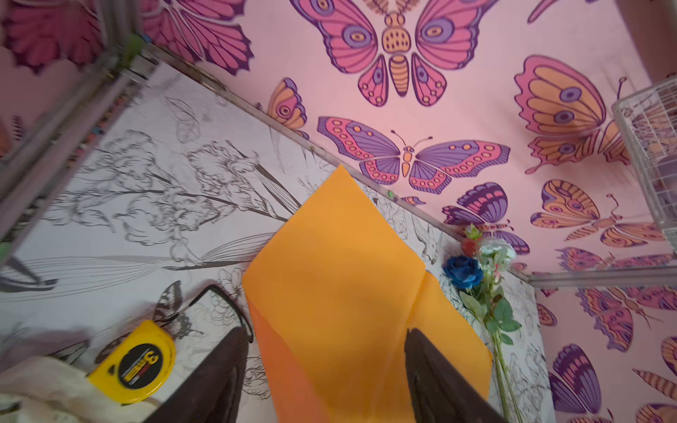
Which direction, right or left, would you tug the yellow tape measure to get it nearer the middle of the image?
right
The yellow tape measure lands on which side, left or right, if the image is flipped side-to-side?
right
